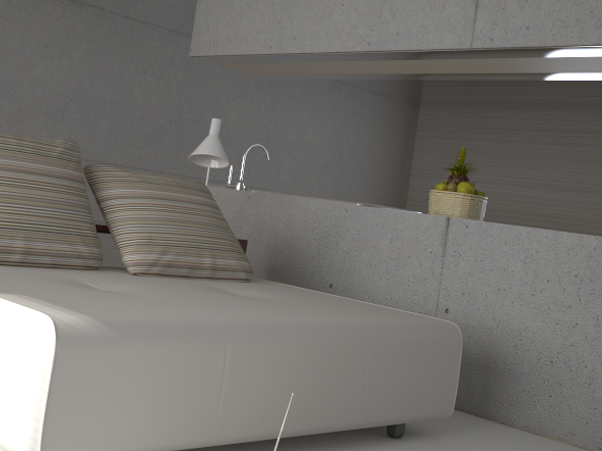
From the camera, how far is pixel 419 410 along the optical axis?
397 cm

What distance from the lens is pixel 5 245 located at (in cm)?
384

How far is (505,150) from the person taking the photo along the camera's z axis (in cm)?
948

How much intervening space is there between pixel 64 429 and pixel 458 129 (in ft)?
25.6

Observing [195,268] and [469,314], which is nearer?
[195,268]

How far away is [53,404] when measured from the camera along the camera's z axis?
264 cm

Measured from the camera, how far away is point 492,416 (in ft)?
15.5

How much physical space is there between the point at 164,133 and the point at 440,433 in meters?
4.31

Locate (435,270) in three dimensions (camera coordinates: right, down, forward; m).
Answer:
(0.75, 0.25, 5.04)

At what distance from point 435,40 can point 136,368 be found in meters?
3.07

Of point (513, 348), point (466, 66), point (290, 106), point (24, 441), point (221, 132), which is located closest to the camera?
point (24, 441)

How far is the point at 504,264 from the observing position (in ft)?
15.6

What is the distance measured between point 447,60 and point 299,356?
106 inches

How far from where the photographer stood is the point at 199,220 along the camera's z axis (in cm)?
463

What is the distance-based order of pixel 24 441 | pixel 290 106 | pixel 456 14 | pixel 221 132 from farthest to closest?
1. pixel 290 106
2. pixel 221 132
3. pixel 456 14
4. pixel 24 441

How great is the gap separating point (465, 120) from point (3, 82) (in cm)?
515

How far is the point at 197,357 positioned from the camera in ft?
9.90

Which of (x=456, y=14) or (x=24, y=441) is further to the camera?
(x=456, y=14)

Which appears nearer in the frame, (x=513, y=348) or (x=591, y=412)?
(x=591, y=412)

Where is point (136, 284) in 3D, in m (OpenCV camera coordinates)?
(-0.71, 0.25, 3.89)

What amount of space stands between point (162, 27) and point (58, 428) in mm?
5453

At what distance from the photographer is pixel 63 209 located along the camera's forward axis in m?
4.11

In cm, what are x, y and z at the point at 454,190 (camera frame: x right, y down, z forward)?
(91, -21, 533)
